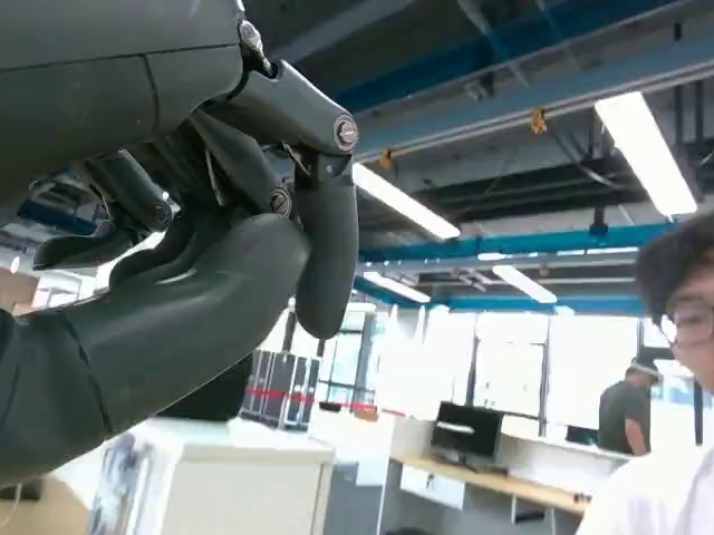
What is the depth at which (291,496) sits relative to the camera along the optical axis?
49.3cm

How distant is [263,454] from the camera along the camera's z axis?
471 millimetres

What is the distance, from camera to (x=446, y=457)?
2893 millimetres

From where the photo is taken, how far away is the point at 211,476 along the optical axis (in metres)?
0.431

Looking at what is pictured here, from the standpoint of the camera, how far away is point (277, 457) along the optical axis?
0.481 meters

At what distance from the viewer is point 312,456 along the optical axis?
1.685ft

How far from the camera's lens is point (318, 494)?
0.520m
